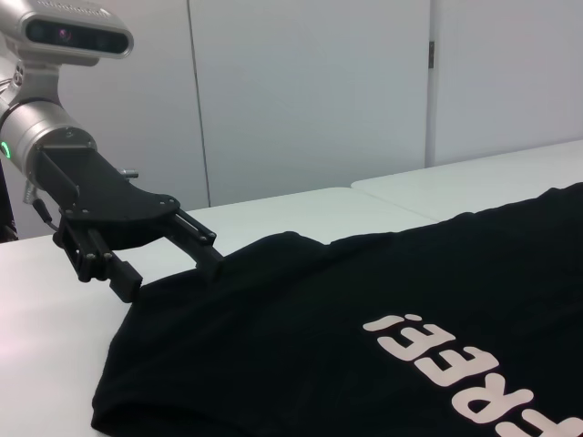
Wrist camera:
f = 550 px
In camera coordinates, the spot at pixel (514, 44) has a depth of 97.6 cm.
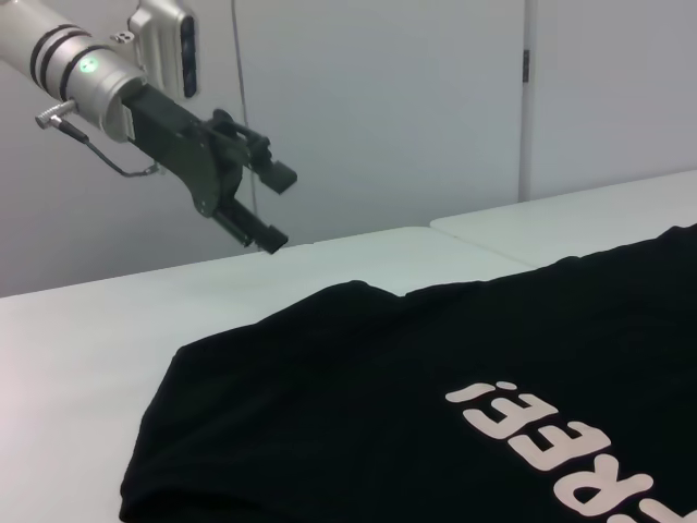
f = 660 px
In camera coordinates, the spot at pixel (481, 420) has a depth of 41.5 cm.
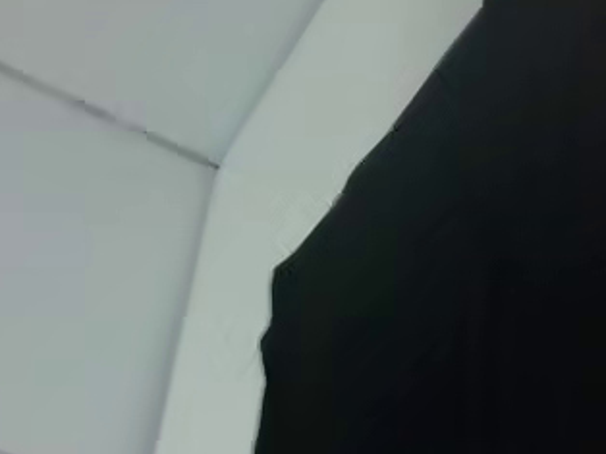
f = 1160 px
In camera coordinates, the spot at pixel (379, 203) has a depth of 68.0 cm.
